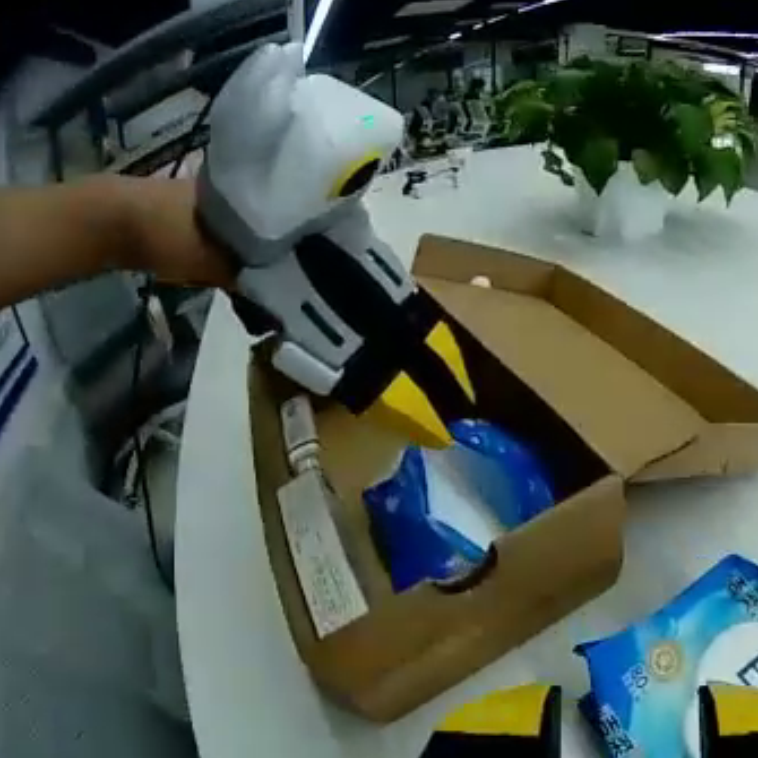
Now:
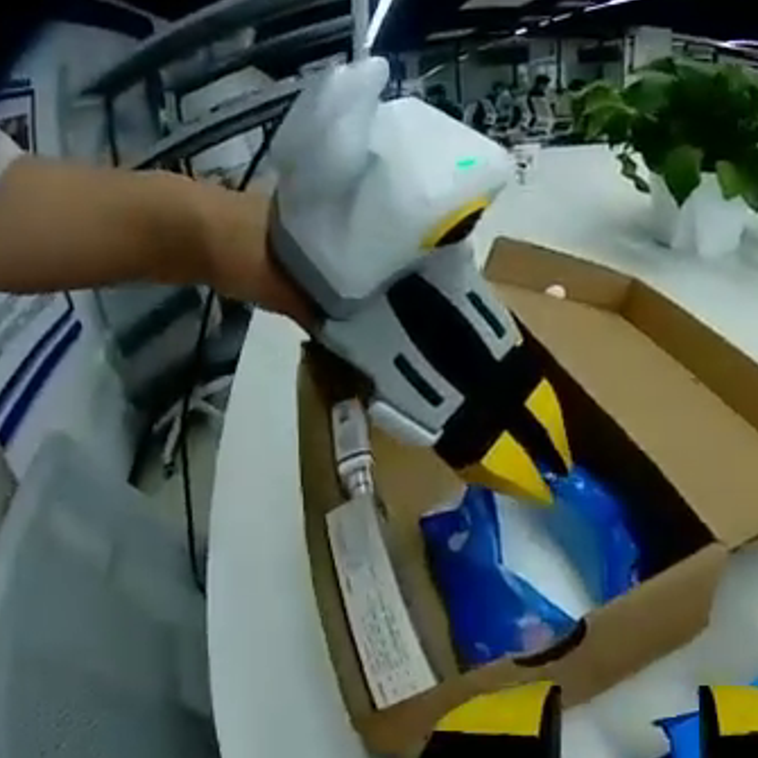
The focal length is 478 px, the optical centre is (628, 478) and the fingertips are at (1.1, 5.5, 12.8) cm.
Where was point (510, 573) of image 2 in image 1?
[436, 522]
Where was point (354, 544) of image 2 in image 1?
[302, 514]
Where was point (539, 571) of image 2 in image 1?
[465, 519]
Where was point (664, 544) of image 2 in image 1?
[571, 486]
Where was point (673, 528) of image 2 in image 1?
[581, 474]
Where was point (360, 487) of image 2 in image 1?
[309, 470]
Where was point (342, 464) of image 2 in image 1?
[293, 452]
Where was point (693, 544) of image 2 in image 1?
[592, 477]
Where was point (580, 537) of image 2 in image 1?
[498, 487]
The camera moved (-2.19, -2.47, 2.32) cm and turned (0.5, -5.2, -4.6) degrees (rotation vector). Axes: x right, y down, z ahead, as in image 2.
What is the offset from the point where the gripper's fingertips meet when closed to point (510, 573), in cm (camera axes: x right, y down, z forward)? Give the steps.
In image 1: (436, 522)
Lens distortion: small
Corrected for the turn = (436, 522) rotated by (-0.5, 5.2, 4.6) degrees = (482, 511)
Disparity in y = 511 - 573 = -62 px
Pixels from centre = 511 - 478 = 33 px
Depth = (focal length * move down - pixels from centre * move ahead) / disparity = (478 * (-2.47) - 33 * 2.32) / (-62) = (-1180.66 - 76.56) / (-62) = -1257.22 / (-62) = 20.3 cm
Right of the camera: about -5.2 cm
Down from the camera: about 4.2 cm
From the fingertips = (right, down, depth) - fingertips = (-5.2, 4.2, 20.3) - (1.1, 5.5, 12.8) = (-6.3, -1.3, 7.5) cm
Is that point where the fingertips would close? no
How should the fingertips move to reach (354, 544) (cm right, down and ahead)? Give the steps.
In image 1: (302, 514)
Lens distortion: too large to triangulate
Estimated depth: about 20.0 cm
Right of the camera: about -13.1 cm
Down from the camera: about 3.2 cm
From the fingertips = (right, down, depth) - fingertips = (-13.1, 3.2, 20.0) - (1.1, 5.5, 12.8) = (-14.2, -2.3, 7.2) cm
Is that point where the fingertips would close? no
